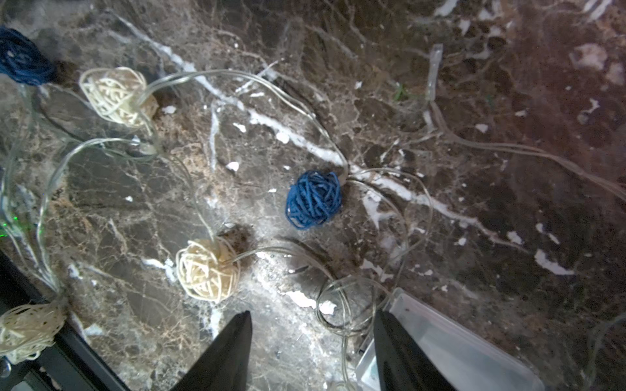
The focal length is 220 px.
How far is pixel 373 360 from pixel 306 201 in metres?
0.091

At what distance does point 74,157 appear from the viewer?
0.496 ft

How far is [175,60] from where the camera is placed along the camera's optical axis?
13.9 centimetres

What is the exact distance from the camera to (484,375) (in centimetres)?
12.6

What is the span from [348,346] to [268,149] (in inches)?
4.86

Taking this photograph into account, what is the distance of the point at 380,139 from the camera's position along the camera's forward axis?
12.7 centimetres

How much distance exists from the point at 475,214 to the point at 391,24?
0.110 m

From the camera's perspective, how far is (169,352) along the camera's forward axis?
0.494 ft

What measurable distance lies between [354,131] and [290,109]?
0.040 metres

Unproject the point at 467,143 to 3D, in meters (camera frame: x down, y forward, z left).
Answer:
(-0.029, 0.120, -0.086)

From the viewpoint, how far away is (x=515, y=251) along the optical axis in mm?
121

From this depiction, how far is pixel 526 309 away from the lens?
0.122 meters

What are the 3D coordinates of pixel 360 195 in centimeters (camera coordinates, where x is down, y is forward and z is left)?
(-0.3, 13.0, -3.0)

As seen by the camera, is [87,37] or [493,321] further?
[87,37]

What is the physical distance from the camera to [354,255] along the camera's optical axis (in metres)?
0.132

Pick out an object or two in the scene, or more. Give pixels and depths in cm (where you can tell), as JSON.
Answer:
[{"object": "blue ball", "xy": [313, 199], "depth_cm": 11.0}, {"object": "clear battery box", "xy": [457, 341]}]

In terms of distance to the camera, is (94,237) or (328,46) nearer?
(328,46)
